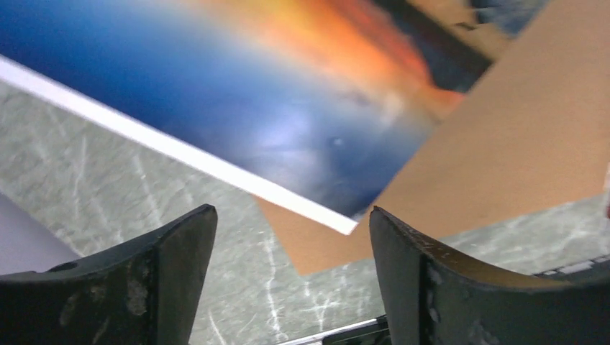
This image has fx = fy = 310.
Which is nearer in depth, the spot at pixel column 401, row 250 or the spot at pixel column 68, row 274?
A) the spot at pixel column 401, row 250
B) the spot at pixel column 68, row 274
B) the spot at pixel column 68, row 274
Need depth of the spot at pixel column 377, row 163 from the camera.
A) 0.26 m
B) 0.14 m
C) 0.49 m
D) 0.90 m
A) 0.26 m
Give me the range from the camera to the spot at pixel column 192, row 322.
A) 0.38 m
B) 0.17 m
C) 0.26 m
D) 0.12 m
D) 0.12 m
